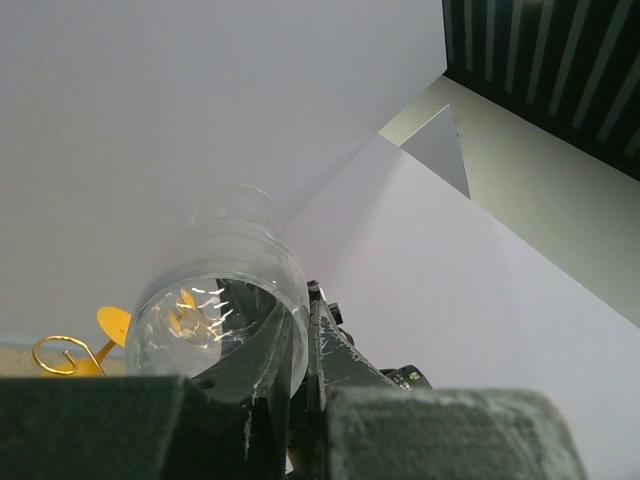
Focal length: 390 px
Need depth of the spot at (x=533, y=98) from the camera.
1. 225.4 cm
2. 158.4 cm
1
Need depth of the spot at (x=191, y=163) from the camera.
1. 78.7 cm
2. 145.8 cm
1
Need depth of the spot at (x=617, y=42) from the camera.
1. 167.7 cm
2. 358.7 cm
1
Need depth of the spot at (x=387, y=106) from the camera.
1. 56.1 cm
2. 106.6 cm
2
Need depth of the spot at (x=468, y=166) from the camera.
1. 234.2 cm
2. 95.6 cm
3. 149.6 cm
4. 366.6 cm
1
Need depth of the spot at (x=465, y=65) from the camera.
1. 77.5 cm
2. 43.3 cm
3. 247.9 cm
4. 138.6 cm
3
